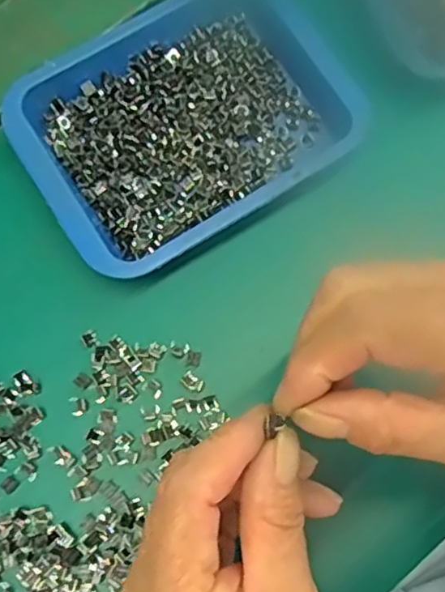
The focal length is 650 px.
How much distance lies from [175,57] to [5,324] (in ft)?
0.532

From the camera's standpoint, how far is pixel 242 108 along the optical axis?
1.126 ft

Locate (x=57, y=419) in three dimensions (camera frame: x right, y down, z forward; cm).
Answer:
(-7.8, 5.9, 30.8)

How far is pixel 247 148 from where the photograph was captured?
0.337m

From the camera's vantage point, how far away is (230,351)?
321mm

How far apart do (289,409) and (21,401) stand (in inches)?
6.31

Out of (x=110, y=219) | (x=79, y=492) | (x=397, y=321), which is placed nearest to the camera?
(x=397, y=321)

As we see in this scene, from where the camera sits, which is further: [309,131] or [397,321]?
[309,131]

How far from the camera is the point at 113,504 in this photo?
0.296 meters

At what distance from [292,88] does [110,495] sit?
0.225 metres

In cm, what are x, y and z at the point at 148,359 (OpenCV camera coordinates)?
(-3.5, 3.1, 31.3)

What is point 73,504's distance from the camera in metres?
0.297

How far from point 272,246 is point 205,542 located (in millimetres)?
172

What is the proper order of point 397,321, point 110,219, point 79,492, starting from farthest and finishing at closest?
point 110,219, point 79,492, point 397,321

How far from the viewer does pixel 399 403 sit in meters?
0.196

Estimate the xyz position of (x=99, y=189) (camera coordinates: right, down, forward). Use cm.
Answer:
(-6.0, -5.2, 33.2)

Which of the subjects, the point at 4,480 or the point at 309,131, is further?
the point at 309,131

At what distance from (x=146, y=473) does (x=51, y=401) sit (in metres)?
0.057

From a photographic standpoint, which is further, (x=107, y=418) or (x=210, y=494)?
(x=107, y=418)

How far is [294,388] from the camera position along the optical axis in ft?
0.652

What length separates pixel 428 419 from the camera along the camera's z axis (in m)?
0.193

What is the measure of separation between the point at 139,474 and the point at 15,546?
2.48 inches

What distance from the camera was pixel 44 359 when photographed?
1.043 ft
